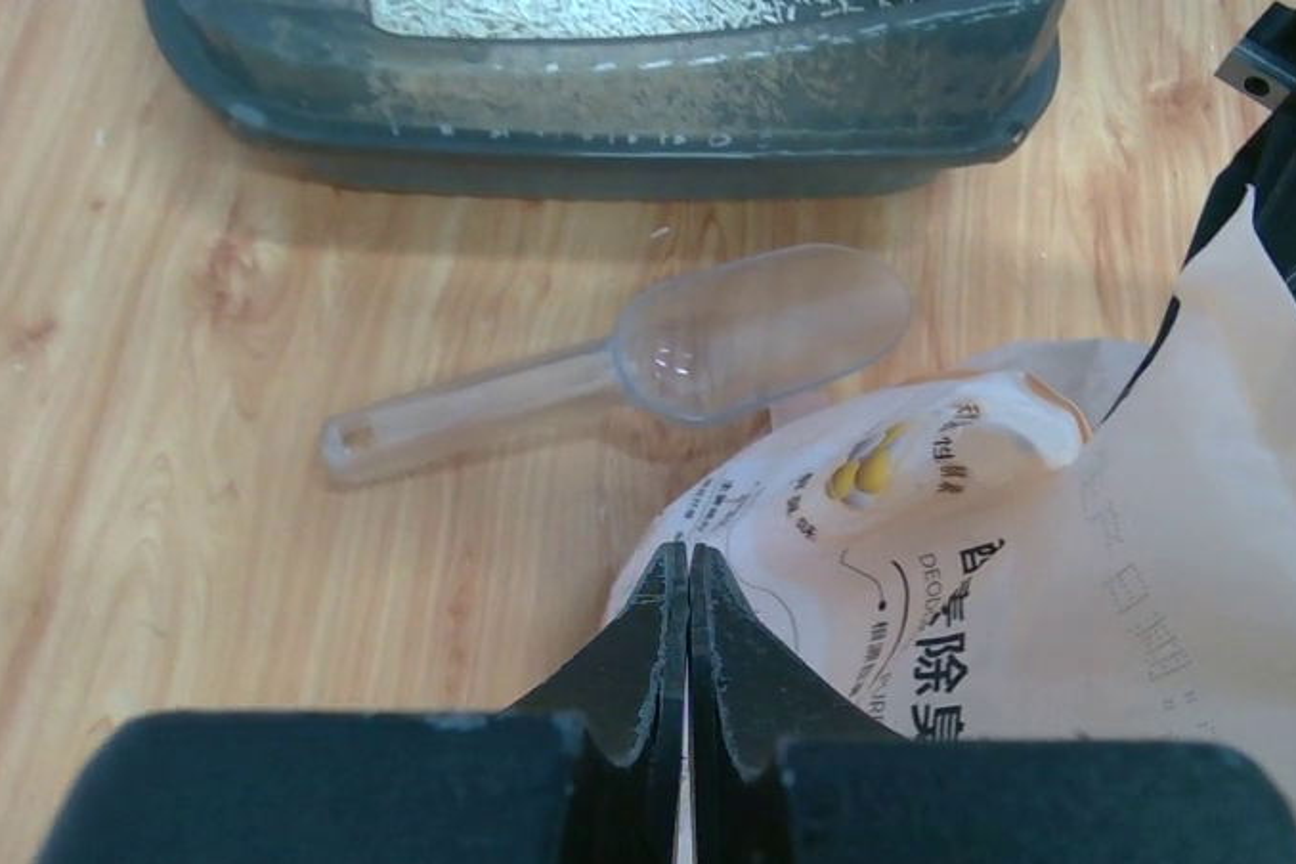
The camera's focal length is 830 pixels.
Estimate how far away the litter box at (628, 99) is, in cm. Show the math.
Real size ≈ 31.8 cm
Edge pixels: (203, 99), (1048, 99)
Size in the image = 1048 - 203 = 845 px
Distance from the camera = focal length · real size / size in the image = 830 · 31.8 / 845 = 31.2 cm
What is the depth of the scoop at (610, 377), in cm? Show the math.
Real size ≈ 25.9 cm
Edge pixels: (325, 463), (905, 289)
Size in the image = √((905 - 325)² + (463 - 289)²) = 606 px
Distance from the camera = focal length · real size / size in the image = 830 · 25.9 / 606 = 35.5 cm
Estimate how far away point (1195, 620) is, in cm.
12.5
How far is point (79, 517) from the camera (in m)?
0.297
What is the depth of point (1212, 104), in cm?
45.3
